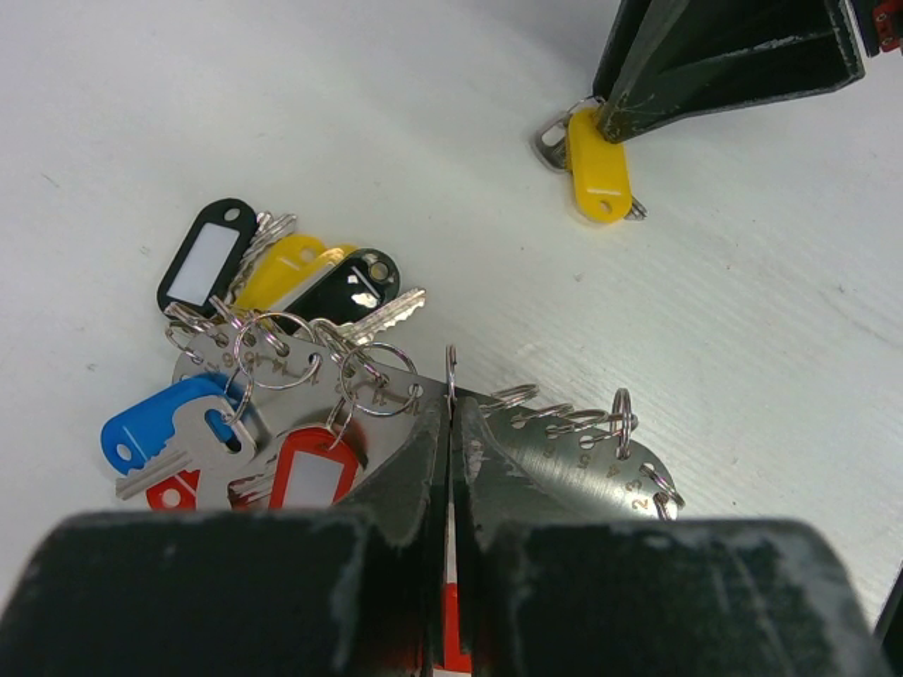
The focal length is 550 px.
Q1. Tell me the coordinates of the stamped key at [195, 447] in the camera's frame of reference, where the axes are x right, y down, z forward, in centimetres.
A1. (-7.8, 3.3, 16.2)

